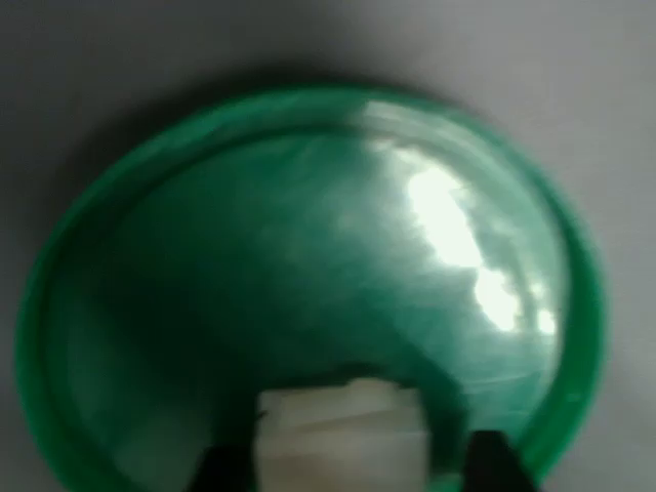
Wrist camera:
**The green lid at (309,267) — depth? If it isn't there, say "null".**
9.5 centimetres

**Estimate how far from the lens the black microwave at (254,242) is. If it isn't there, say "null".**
null

